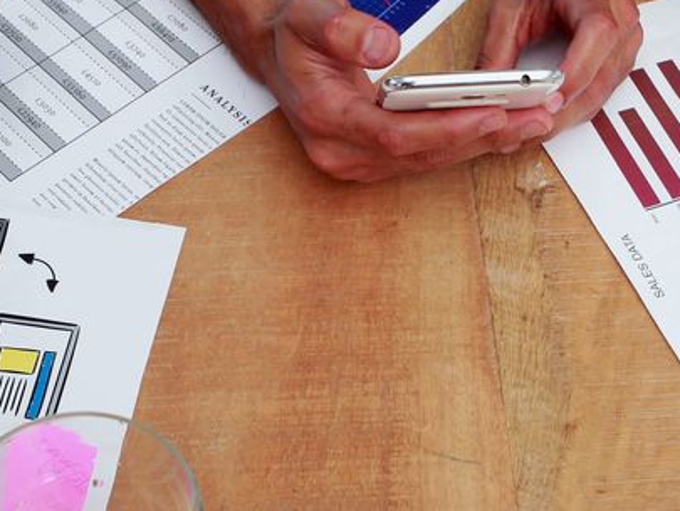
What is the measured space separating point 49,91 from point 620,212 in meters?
0.41

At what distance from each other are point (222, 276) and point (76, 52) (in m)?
0.23

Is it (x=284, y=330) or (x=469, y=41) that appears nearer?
(x=284, y=330)

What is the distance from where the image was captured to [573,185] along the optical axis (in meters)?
0.80

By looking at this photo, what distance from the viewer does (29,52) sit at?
0.87 m

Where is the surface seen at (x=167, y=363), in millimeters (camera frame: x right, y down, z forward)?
(-104, 65, 720)

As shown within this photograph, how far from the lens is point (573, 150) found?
2.66ft

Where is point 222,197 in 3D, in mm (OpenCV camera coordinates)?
(-78, -39, 793)

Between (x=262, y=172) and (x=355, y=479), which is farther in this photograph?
(x=262, y=172)

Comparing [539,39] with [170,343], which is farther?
[539,39]

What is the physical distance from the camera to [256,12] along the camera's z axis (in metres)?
0.85

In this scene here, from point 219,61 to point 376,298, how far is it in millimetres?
238

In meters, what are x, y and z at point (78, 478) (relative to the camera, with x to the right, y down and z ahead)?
(-0.13, 0.11, 0.61)

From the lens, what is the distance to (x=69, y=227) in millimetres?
778

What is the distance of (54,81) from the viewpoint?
0.85 m

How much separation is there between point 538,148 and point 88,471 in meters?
0.38

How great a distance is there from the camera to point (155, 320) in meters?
0.74

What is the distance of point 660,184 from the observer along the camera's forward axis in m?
0.79

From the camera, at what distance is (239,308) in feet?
2.43

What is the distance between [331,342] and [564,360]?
144 mm

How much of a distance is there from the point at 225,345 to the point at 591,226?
0.83 ft
